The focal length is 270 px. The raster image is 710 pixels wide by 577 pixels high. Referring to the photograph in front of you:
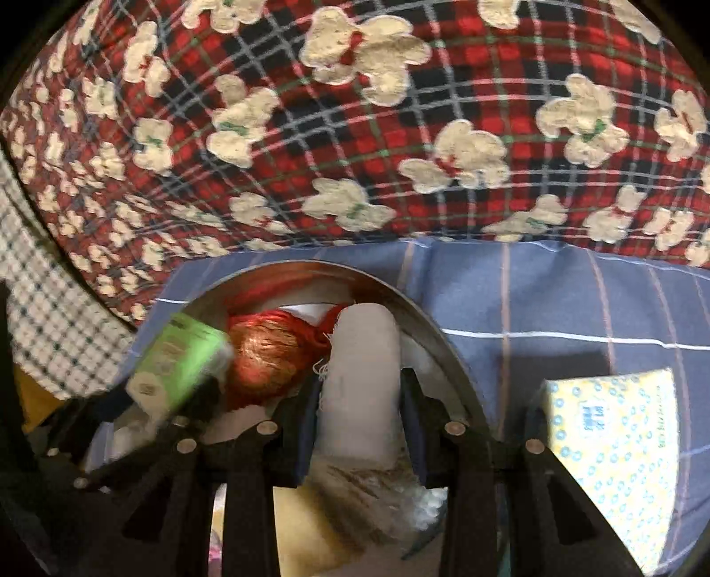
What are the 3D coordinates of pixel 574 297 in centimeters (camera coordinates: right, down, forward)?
(17.1, -0.7, 16.6)

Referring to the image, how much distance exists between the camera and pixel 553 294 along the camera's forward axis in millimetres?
175

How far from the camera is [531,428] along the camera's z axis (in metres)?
0.114

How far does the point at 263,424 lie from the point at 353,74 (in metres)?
0.181

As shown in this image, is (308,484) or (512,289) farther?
(512,289)

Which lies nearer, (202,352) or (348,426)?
(348,426)

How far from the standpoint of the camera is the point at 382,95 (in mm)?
129

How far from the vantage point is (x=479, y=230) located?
21.2cm

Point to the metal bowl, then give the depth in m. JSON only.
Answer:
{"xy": [435, 337], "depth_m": 0.123}

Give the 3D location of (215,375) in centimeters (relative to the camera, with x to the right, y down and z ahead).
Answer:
(-8.6, 4.2, 14.4)

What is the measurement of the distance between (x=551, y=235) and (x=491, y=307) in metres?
0.098

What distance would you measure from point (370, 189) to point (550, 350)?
17.8 centimetres

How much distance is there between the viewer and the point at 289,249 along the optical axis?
11.94 inches

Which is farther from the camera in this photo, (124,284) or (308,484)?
(124,284)

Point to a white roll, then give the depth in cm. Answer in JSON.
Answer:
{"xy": [362, 377], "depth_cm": 10.6}

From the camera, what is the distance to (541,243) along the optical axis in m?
0.200

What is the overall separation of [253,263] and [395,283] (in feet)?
0.609

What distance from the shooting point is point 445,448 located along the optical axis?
0.231ft

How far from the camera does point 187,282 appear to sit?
13.63 inches
